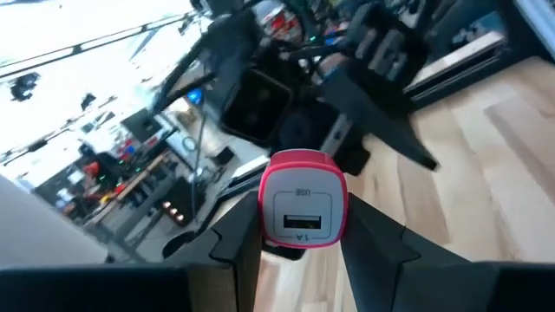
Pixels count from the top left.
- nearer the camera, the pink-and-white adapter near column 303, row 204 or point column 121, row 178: pink-and-white adapter near column 303, row 204
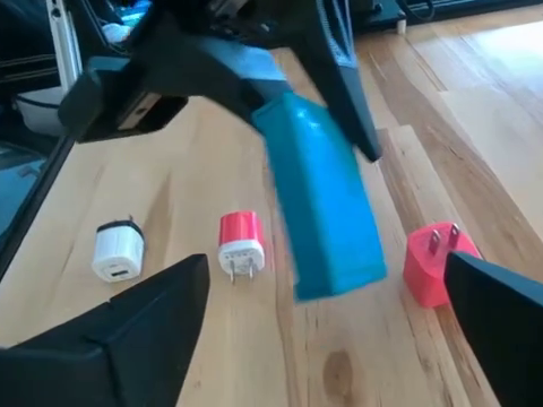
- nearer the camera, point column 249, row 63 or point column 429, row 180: point column 249, row 63
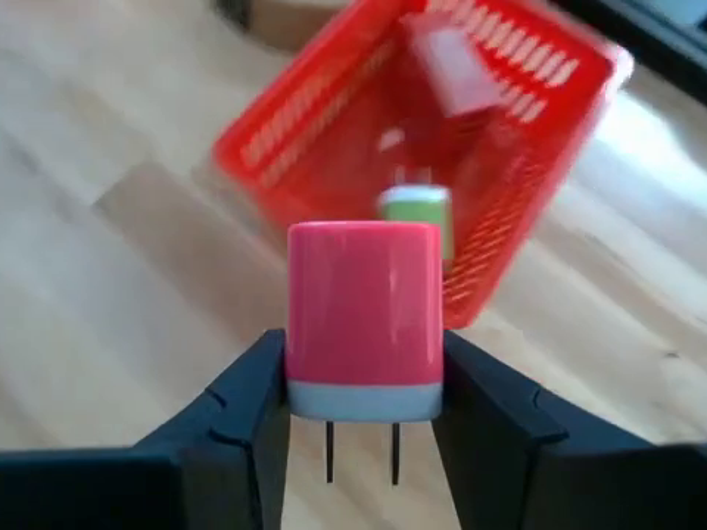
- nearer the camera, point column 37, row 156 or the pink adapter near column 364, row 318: pink adapter near column 364, row 318
